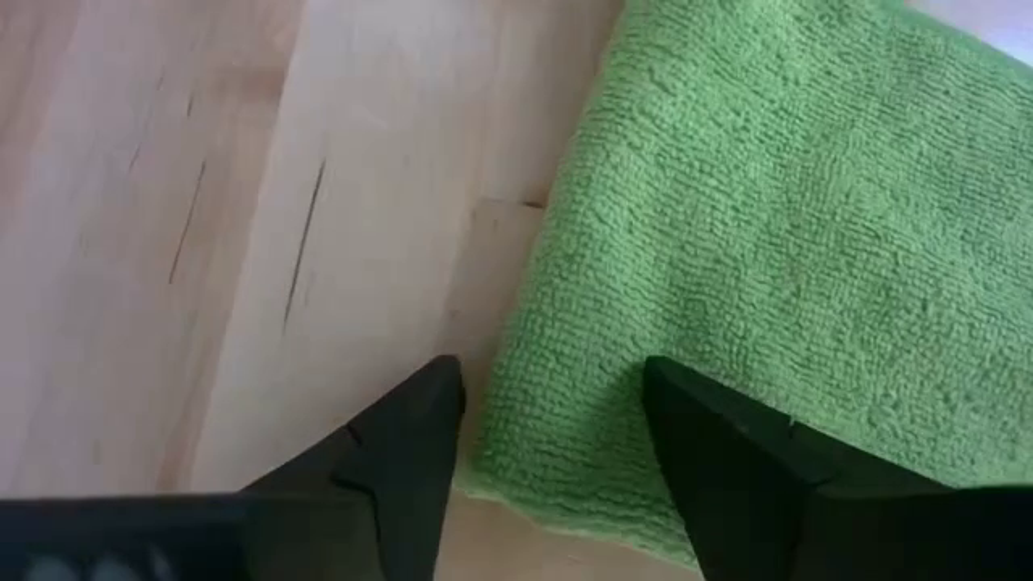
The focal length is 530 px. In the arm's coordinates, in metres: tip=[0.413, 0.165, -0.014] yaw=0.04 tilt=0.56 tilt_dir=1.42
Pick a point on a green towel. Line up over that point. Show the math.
Green towel: pixel (775, 242)
Where the gripper would land: (564, 380)
Offset right in the picture ≈ 0.046 m
Offset up in the picture ≈ 0.029 m
Picture right, in the arm's axes = (cos(yaw), sin(yaw)) = (cos(0.04), sin(0.04)) = (0.999, 0.040)
Picture up, in the arm's axes = (-sin(yaw), cos(yaw)) = (-0.040, 0.999)
Move = offset right * picture right + offset up * picture up = 0.046 * (0.999, 0.040) + 0.029 * (-0.040, 0.999) = (0.045, 0.031) m
Goal = tip + move = (0.413, 0.165) + (0.045, 0.031) = (0.458, 0.196) m
Length of the move = sqrt(0.045^2 + 0.031^2) = 0.055 m
Lined up before moving (within 0.02 m)? 0.055 >= 0.02, so no
